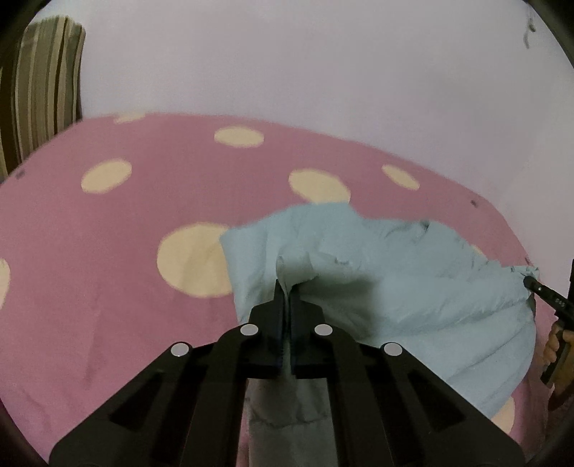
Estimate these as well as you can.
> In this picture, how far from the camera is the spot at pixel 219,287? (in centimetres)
19.6 centimeters
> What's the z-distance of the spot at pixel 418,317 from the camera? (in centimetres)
19.6 centimeters
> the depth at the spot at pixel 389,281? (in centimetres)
22.9 centimeters
